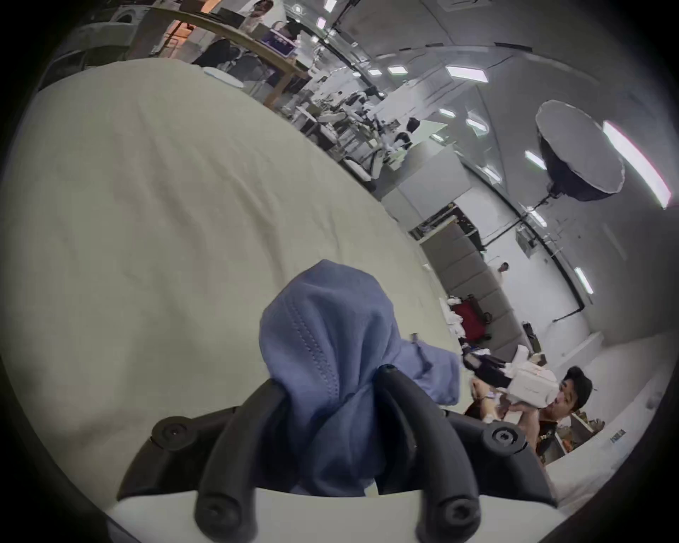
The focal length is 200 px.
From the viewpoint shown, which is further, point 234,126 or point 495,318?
point 495,318

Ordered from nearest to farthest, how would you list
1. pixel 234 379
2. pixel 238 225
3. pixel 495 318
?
pixel 234 379
pixel 238 225
pixel 495 318

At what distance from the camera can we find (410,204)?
3322 mm

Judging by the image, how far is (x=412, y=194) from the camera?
10.435 feet

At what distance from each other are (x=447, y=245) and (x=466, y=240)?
15.2 cm

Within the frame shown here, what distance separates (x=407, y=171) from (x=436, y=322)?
10.223ft

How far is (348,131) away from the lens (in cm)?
329.2

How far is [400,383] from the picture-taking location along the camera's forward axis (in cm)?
7.2

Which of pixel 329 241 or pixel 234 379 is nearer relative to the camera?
pixel 234 379

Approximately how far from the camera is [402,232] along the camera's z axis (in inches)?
47.78

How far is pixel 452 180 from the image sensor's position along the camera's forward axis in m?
2.947

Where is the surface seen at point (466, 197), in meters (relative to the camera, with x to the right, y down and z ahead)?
(4.953, -2.957, 6.578)

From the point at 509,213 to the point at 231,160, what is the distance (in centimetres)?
795.3

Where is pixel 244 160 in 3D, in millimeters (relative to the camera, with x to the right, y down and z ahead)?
(-183, -213, 318)

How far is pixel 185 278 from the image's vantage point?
0.484ft

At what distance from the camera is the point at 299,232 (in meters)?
0.329

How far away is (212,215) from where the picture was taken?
0.205 m

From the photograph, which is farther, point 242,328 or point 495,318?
point 495,318

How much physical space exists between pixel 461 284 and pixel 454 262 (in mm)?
175

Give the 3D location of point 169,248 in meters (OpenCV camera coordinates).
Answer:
(-0.161, -0.022, 0.145)

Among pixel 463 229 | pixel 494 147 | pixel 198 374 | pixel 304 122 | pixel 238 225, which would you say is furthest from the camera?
pixel 494 147

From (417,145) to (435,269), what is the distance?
10.640 feet

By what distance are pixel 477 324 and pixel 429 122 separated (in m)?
4.105
